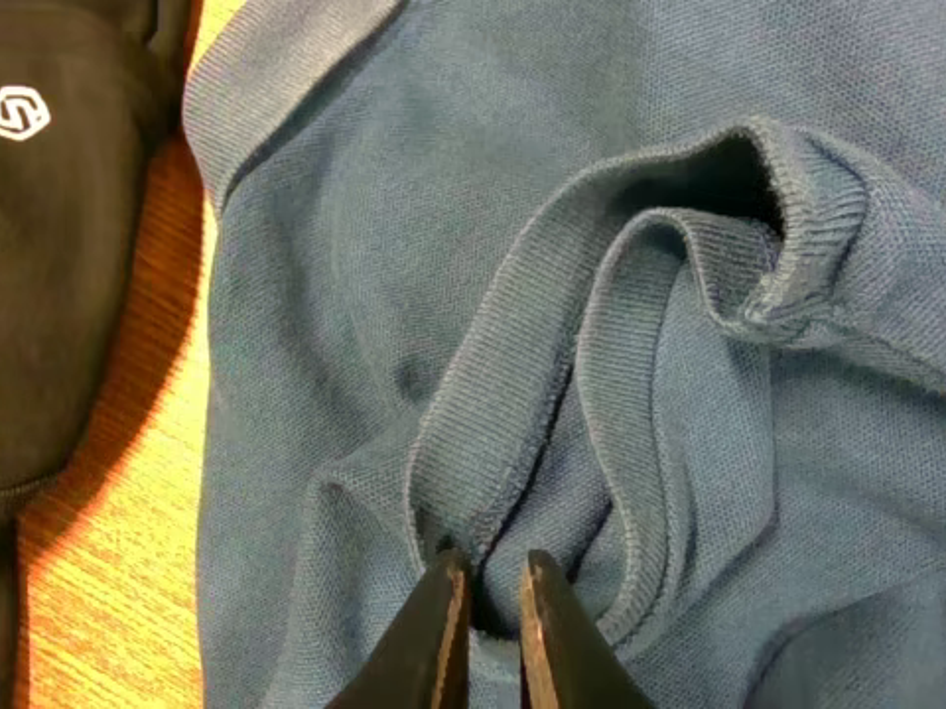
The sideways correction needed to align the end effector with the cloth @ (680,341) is 3 cm to the right.
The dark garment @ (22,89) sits 20 cm from the gripper's fingertips.
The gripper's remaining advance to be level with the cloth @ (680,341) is 4 cm.
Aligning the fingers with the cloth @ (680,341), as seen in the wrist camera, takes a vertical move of 2 cm up.
